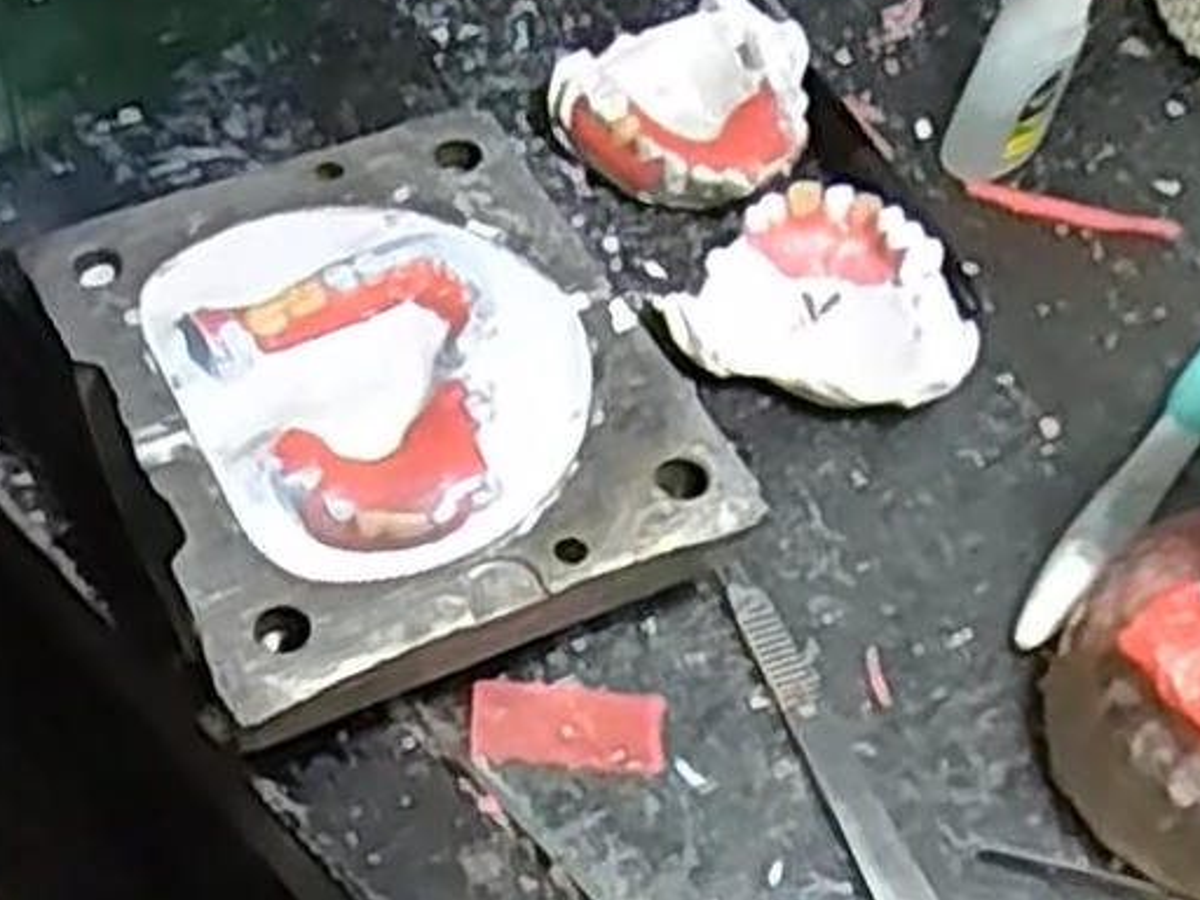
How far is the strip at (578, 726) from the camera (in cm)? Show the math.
Endpoints: (468, 718), (663, 736)
True span ≈ 4.1 cm
Span in the image = sqrt((663 - 468)^2 + (736 - 718)^2) = 196 px
Focal length ≈ 1750 px
Depth = focal length * true span / span in the image = 1750 * 4.1 / 196 = 36.6 cm
